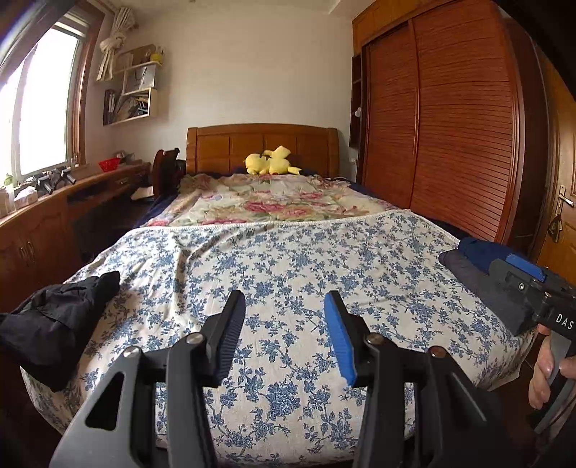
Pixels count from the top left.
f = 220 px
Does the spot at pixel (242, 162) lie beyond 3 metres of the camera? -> No.
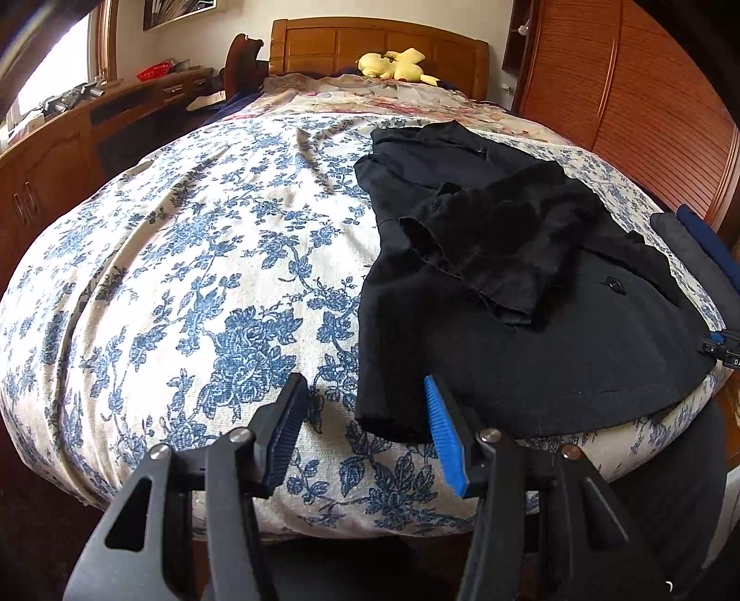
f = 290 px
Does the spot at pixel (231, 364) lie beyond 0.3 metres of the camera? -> No.
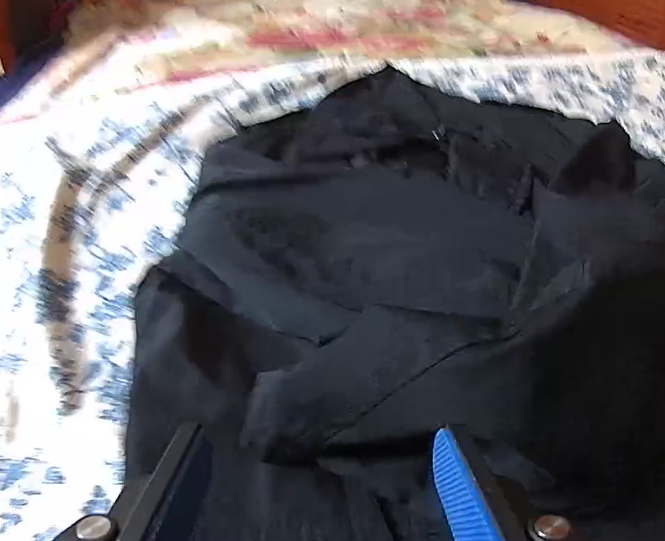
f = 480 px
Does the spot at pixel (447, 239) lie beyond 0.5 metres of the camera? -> No.
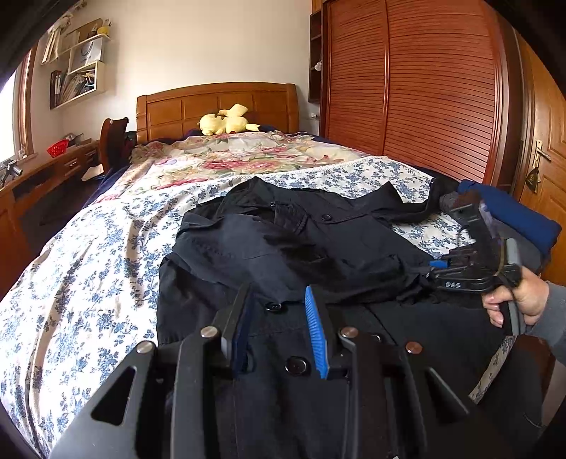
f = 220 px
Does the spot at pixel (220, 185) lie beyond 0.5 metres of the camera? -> Yes.
